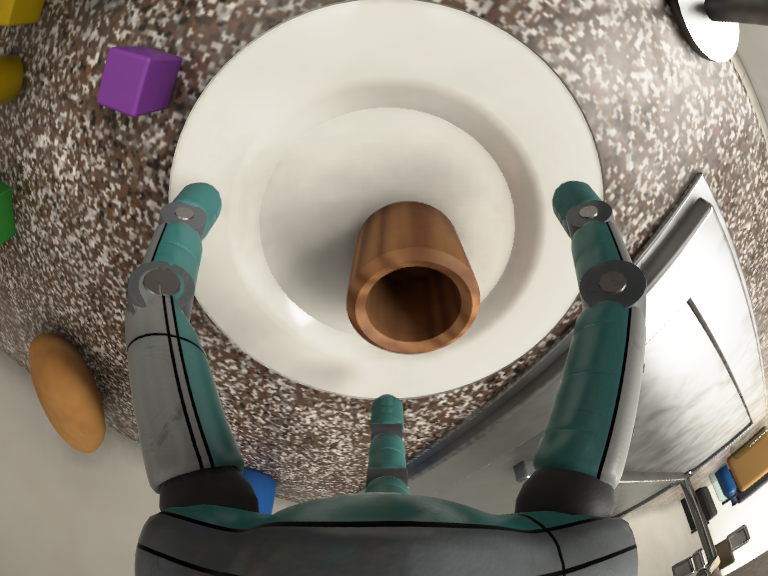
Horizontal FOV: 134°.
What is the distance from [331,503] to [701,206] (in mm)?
257

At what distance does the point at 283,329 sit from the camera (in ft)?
0.65

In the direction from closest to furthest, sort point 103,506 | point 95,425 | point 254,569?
1. point 254,569
2. point 95,425
3. point 103,506

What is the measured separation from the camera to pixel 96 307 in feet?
0.69

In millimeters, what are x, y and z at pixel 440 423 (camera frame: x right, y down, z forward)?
(52, 126, 284)

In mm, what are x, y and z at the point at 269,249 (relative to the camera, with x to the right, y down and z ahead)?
(-64, -22, 176)

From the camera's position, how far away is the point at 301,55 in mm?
109

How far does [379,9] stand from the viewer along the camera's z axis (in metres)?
0.10

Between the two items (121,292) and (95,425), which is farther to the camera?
(95,425)

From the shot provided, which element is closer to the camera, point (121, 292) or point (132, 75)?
point (132, 75)

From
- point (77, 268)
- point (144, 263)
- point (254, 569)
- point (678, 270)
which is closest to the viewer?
point (254, 569)

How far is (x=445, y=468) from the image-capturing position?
0.996 feet

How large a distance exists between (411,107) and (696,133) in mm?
190

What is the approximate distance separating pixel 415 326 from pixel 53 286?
0.33 m

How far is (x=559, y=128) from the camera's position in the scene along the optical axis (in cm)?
12.4

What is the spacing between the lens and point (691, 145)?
5.15 inches

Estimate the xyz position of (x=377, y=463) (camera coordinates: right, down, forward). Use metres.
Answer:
(-0.003, 0.079, 0.133)

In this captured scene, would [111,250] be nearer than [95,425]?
Yes

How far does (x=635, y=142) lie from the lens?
0.14m

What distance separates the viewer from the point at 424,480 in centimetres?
32.3

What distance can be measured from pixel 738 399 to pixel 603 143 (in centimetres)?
65.9

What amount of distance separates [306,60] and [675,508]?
2157 mm

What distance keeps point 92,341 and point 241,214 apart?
25.2cm
